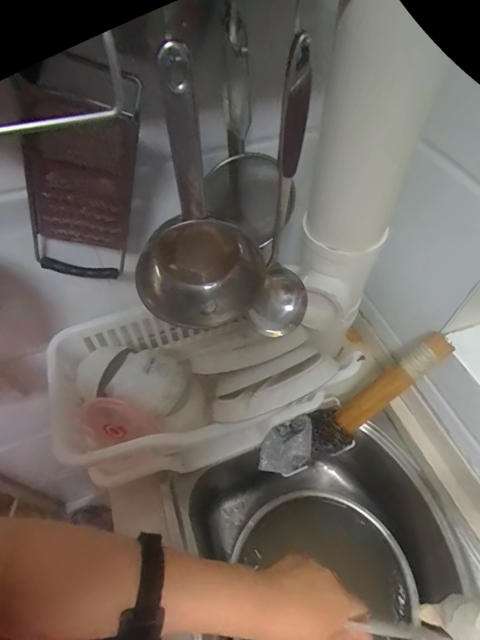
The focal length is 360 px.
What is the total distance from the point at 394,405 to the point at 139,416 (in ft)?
1.398

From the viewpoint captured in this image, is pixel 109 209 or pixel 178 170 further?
pixel 109 209

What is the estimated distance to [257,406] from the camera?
18.19 inches

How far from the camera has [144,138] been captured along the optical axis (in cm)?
37.4

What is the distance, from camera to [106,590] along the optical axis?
278 millimetres

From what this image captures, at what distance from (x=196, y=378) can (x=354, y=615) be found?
329mm

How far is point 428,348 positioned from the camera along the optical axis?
0.524m

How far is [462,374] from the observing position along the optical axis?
582 millimetres

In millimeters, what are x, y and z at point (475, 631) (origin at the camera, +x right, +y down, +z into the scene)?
(169, 224, 258)

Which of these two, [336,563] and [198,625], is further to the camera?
[336,563]

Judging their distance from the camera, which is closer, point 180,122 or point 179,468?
point 180,122

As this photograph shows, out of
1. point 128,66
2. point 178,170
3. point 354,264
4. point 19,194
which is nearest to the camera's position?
point 128,66

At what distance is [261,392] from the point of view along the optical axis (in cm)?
46.5

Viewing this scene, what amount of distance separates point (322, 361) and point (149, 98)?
0.372 metres

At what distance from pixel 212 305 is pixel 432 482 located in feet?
1.523

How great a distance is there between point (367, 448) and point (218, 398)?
16.77 inches

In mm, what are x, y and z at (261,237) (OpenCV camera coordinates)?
(32, -121, 526)

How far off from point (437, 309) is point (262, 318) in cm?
36.6

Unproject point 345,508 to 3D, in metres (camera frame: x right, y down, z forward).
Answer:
(0.200, 0.359, 0.682)

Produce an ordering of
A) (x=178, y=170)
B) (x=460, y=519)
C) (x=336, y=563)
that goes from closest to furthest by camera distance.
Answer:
(x=178, y=170)
(x=460, y=519)
(x=336, y=563)

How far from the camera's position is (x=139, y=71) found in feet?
1.021

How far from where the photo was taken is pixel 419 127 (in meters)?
0.412

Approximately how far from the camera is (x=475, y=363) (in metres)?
0.518
